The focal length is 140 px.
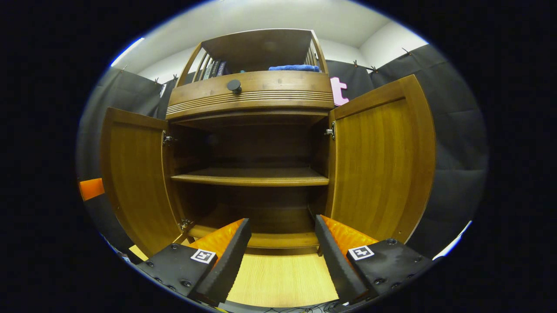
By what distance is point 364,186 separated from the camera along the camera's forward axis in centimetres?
24.6

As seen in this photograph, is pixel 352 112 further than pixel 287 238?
No

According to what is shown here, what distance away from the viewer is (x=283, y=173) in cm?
55.0

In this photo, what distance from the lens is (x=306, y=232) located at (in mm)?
562

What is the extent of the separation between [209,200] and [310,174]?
0.587m

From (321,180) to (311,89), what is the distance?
1.061ft

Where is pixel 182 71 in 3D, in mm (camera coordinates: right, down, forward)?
(-406, -417, 357)

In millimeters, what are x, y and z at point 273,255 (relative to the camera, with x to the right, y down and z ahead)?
(-28, 488, 486)

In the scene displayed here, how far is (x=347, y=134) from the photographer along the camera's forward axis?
0.997ft

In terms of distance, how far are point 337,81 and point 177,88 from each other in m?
1.123

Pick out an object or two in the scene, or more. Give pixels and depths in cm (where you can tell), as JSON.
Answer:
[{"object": "pale floor", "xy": [283, 278]}, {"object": "folded blue cloth", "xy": [293, 68], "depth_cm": 38.8}, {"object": "hinges", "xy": [331, 130], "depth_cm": 38.0}, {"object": "round knob", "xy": [234, 85], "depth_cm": 31.0}]

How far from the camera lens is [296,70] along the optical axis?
388 mm

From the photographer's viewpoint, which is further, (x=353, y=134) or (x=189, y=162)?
(x=189, y=162)

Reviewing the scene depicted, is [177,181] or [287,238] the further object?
[287,238]

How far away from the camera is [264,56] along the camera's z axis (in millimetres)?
557

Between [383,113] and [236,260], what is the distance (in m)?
0.288

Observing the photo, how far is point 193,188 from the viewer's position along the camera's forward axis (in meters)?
0.545

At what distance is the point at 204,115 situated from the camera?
0.375m
